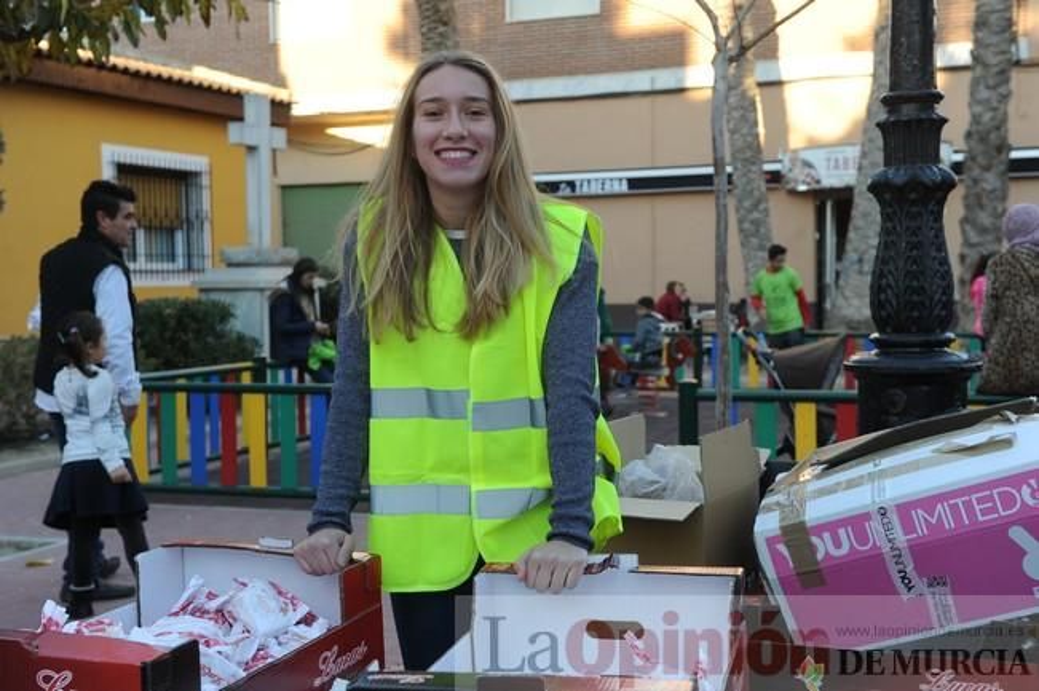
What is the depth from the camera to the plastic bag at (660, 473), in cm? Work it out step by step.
Edges: (618, 478), (702, 485)
Physical span parallel to the image plane ≈ 23.6 cm
Span in the image = √((702 - 618)² + (485 - 478)²) = 84 px
Focal length ≈ 1180 px
Depth = focal length · physical span / span in the image = 1180 · 23.6 / 84 = 331.5 cm
